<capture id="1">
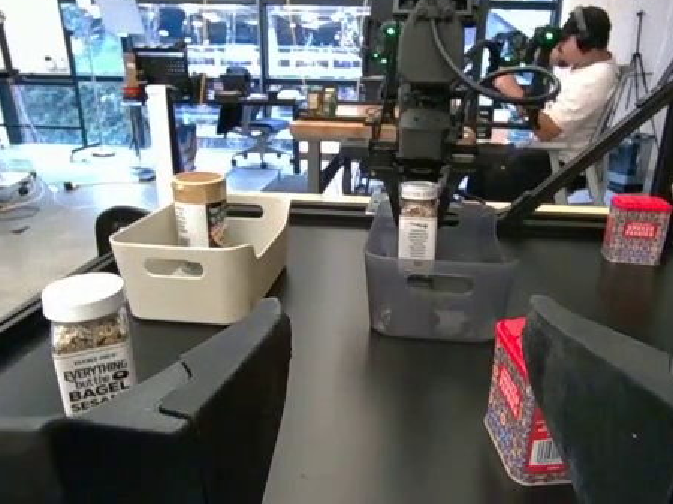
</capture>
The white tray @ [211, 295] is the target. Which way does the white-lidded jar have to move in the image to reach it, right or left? right
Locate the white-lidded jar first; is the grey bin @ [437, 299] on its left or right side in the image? right
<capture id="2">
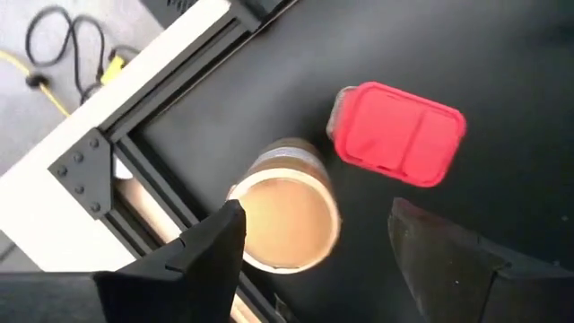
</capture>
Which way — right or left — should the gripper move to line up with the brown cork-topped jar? left
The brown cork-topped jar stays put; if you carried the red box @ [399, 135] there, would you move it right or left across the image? left
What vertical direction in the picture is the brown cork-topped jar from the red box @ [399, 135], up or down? down
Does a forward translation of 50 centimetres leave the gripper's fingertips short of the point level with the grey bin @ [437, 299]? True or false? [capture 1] false
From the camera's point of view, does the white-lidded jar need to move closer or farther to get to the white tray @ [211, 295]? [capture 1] farther
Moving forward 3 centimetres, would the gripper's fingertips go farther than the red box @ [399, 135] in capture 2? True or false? false
